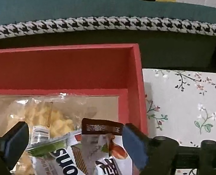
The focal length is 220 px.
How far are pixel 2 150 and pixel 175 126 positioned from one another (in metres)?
0.19

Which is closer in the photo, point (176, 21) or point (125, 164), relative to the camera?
point (125, 164)

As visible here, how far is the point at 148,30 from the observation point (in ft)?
1.20

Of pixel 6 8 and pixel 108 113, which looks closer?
pixel 108 113

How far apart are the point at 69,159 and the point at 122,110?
0.10 meters

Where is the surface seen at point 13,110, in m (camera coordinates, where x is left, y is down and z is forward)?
(0.092, 0.024, 0.203)

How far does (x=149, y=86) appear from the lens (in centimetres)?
27.4

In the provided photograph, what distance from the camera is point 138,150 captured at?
0.11m

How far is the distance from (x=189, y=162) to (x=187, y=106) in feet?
0.58

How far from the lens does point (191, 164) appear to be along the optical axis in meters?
0.09

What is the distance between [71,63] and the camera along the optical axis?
23.5cm

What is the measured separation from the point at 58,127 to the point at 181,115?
5.46 inches

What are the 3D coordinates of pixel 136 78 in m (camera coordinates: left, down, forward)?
(-0.025, -0.008, 0.194)

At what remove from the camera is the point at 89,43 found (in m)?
0.38

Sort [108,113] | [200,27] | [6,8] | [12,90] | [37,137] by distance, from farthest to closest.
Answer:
[200,27] > [6,8] > [12,90] > [108,113] > [37,137]

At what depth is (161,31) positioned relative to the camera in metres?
0.37

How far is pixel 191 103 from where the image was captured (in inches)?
10.06

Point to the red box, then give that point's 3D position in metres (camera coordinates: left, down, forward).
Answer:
(30,69), at (0.089, -0.021, 0.242)

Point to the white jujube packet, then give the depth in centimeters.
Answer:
(108,161), 16.9 centimeters
